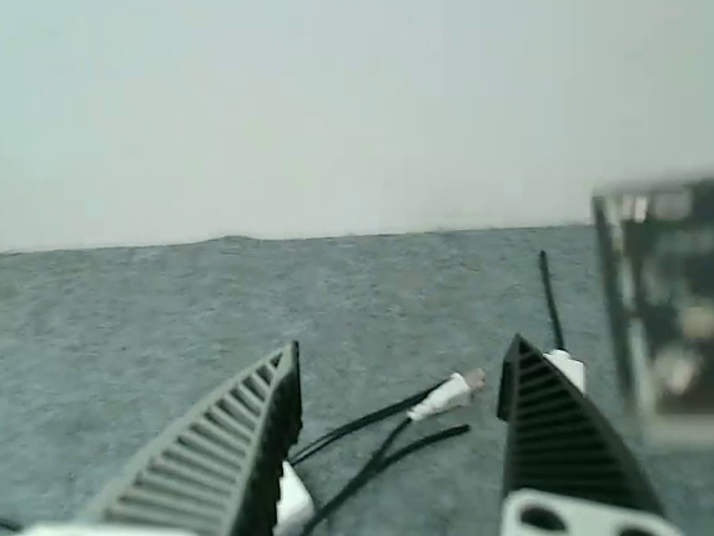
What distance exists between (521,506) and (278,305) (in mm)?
367

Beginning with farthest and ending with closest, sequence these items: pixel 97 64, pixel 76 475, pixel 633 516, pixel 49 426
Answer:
pixel 97 64 > pixel 49 426 > pixel 76 475 > pixel 633 516

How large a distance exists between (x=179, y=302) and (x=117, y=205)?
111 mm

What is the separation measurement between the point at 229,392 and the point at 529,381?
5.6cm

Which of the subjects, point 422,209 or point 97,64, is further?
point 422,209

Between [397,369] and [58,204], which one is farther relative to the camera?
[58,204]

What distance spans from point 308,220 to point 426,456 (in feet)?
0.798

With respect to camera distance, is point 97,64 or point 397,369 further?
point 97,64

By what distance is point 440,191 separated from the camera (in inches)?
19.08

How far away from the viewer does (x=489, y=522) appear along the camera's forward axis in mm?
292

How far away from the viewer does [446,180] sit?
0.478 m

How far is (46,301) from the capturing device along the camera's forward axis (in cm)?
44.5

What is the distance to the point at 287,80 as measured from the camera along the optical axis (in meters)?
0.421

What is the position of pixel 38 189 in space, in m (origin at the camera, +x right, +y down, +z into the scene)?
(-0.263, -0.065, 0.468)

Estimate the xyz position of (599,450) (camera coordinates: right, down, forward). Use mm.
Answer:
(37, 28, 86)

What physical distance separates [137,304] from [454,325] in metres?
0.243

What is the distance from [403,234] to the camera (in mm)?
503

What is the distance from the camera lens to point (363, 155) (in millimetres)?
461

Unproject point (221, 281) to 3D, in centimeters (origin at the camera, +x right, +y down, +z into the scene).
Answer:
(-11.0, 1.1, 45.7)

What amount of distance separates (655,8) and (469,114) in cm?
14.7

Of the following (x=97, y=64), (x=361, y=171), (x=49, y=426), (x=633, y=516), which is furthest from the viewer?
(x=361, y=171)

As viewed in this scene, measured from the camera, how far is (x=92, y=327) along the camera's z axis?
42.0cm

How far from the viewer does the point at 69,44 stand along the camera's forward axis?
400 mm
